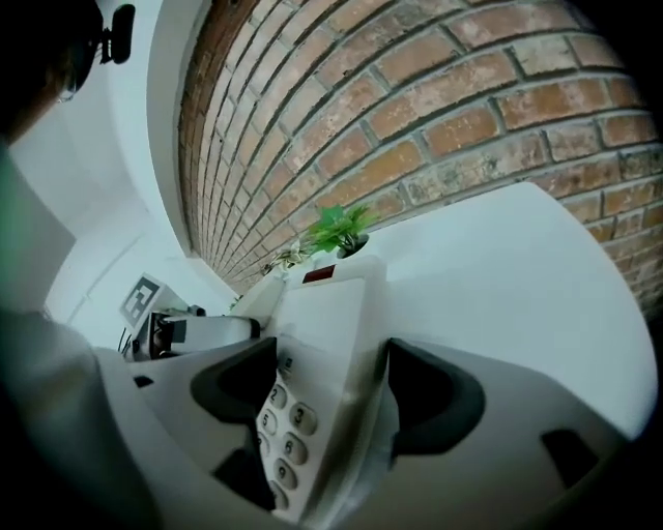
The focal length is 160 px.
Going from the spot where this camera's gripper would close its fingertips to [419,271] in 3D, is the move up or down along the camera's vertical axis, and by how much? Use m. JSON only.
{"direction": "up", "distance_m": 0.042}

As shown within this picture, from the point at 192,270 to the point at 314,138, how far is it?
220.8 cm

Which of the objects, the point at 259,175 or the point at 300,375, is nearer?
the point at 300,375

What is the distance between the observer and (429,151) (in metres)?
0.171

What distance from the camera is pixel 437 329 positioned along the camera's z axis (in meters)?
0.099

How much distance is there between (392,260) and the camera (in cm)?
19.9

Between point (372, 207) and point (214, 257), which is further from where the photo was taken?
point (214, 257)

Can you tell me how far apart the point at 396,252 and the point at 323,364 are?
0.174 meters

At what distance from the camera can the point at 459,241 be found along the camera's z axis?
145 mm

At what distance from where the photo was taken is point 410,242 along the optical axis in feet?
0.661

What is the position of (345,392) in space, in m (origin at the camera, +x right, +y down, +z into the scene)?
(0.008, 0.073, 0.071)

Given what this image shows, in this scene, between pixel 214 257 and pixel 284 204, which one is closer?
pixel 284 204

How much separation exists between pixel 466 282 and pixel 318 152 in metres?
0.290

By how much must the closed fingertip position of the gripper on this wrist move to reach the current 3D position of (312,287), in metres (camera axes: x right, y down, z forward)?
(-0.008, -0.032, 0.022)

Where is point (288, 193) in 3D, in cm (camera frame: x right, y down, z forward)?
(-9.9, -16.2, 34.5)

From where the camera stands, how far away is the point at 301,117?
21.2cm

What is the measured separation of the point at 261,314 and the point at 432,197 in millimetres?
281

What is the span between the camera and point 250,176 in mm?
363

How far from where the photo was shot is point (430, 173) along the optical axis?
190 millimetres

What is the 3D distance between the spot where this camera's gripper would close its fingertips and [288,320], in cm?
2.6

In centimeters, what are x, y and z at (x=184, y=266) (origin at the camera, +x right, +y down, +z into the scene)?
(-182.2, 6.2, 154.0)

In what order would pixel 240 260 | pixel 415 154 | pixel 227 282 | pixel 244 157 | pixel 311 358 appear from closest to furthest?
pixel 311 358 → pixel 415 154 → pixel 244 157 → pixel 240 260 → pixel 227 282

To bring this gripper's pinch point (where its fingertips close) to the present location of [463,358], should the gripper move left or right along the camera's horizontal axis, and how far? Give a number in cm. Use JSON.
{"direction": "right", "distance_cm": 6.3}

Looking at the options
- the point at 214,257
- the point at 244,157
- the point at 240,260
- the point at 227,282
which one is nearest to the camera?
the point at 244,157

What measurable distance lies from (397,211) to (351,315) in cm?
23.7

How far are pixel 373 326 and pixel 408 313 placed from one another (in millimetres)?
71

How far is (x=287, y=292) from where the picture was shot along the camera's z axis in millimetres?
147
